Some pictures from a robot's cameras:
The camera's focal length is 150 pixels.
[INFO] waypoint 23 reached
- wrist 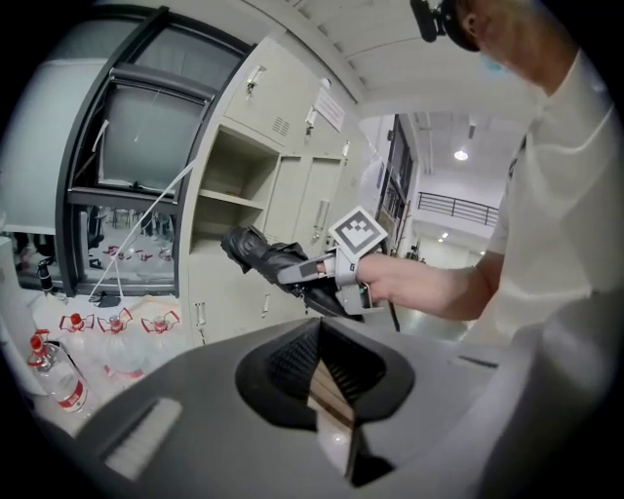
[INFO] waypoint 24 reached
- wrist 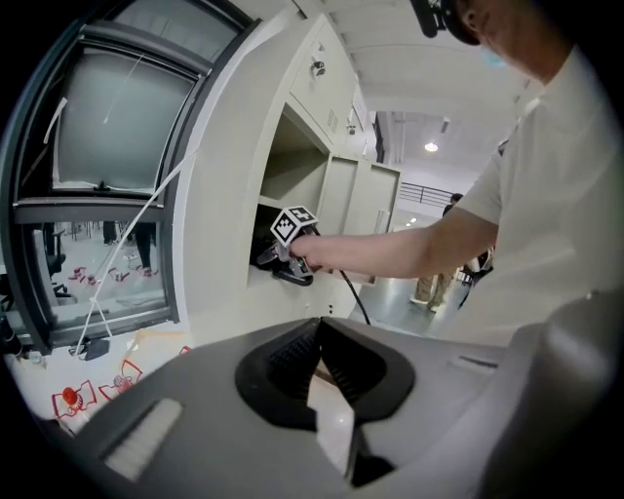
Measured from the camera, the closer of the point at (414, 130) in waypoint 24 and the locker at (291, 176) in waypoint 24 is the locker at (291, 176) in waypoint 24.
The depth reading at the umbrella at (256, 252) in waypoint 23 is 27.2cm.
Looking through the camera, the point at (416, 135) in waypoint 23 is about 327.2cm away.
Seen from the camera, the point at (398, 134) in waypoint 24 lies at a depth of 387.4cm.
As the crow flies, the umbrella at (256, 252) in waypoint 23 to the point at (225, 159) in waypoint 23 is 72.5cm.
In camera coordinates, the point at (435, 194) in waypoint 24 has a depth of 480.4cm.
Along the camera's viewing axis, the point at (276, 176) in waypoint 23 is 52.6cm out.
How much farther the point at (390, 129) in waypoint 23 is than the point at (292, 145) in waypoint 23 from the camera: 149.7cm.
